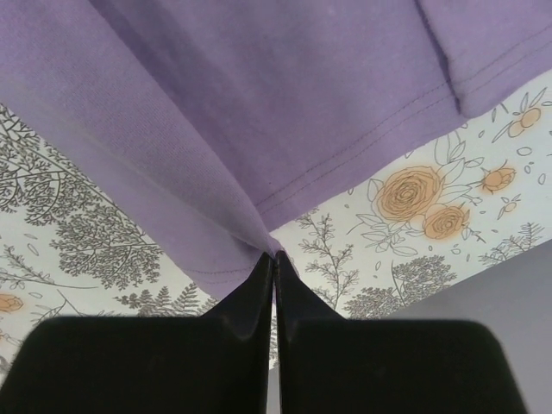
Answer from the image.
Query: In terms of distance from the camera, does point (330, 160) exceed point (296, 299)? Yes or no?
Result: Yes
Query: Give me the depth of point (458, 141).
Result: Approx. 17.7 cm
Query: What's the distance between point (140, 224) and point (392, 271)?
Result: Approx. 16.9 cm
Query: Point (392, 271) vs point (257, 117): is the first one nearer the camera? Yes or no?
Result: No
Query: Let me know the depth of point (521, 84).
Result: Approx. 16.0 cm
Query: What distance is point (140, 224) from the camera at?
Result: Approx. 16.9 cm
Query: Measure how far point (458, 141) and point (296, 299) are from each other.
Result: Approx. 14.1 cm
